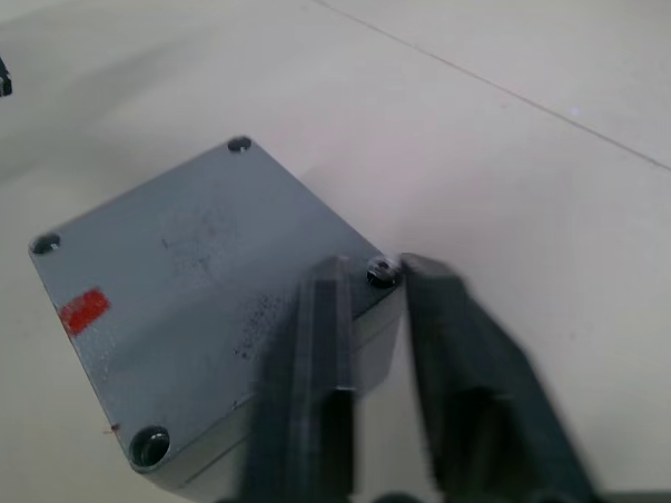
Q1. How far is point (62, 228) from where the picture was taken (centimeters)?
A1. 12.4

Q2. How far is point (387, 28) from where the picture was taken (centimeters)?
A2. 28.4

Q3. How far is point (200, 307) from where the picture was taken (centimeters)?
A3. 10.3

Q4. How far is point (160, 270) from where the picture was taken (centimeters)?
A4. 11.1

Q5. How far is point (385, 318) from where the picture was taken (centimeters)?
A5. 10.7

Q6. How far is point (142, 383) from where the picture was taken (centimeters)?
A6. 9.2

